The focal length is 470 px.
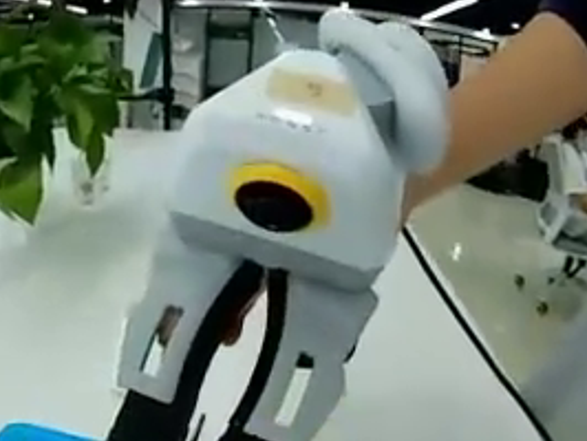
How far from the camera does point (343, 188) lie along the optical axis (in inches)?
4.91

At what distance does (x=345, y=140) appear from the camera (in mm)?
120

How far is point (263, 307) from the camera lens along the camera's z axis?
18.73 inches

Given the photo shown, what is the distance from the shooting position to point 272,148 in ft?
0.390

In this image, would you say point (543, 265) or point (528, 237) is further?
point (528, 237)

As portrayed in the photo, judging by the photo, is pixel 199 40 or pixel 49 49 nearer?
pixel 49 49

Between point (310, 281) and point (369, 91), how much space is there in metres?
0.068

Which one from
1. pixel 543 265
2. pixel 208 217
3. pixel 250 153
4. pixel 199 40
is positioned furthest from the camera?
pixel 199 40

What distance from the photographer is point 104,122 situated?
0.534 m

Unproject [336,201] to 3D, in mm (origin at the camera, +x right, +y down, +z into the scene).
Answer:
(12, -5, 127)

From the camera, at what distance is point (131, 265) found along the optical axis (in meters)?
0.541

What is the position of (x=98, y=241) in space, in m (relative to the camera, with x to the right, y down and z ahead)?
(-0.266, 0.028, 0.599)

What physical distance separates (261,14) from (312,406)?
6.005m

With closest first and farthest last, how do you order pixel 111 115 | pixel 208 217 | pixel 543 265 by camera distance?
1. pixel 208 217
2. pixel 111 115
3. pixel 543 265

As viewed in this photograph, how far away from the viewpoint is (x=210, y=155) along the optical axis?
0.124 m

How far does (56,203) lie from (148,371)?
68.8 cm

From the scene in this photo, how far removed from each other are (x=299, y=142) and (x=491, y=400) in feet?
1.162

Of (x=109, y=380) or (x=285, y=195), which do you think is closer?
(x=285, y=195)

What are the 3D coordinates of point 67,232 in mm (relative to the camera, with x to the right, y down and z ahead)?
(-322, 15, 611)

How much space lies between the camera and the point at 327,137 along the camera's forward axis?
11.9 cm

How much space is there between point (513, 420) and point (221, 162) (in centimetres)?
35.5

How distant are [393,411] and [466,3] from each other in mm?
6590

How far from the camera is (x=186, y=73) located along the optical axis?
5543mm
